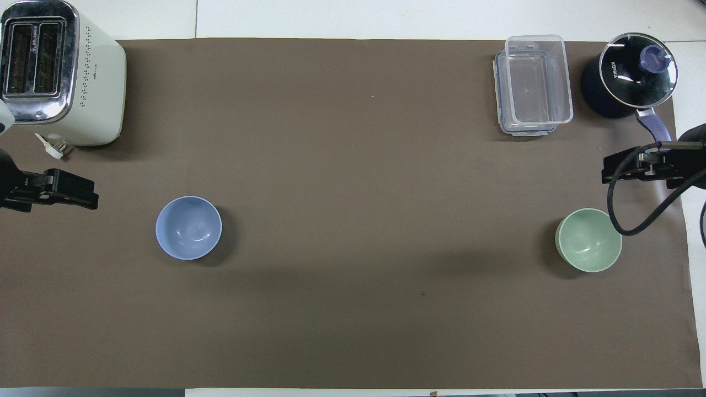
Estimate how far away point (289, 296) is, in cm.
83.6
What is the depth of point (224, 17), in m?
0.911
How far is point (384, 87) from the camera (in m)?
0.889
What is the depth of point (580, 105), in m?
0.880
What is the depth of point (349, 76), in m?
0.892
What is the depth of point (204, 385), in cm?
81.0
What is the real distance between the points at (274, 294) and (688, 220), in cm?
94.0
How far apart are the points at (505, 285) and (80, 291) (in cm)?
94.4
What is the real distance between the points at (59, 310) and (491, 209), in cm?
98.3
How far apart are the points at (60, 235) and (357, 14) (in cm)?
85.5
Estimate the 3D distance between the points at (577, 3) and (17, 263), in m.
1.437
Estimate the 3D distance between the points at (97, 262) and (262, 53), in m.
0.604
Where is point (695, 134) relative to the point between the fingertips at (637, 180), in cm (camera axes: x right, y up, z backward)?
-3.9, 4.2, 13.5
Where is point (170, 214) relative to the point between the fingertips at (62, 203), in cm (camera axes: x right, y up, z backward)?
0.1, -2.8, -30.0
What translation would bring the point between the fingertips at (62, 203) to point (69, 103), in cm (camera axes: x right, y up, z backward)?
-13.7, 18.6, -19.5
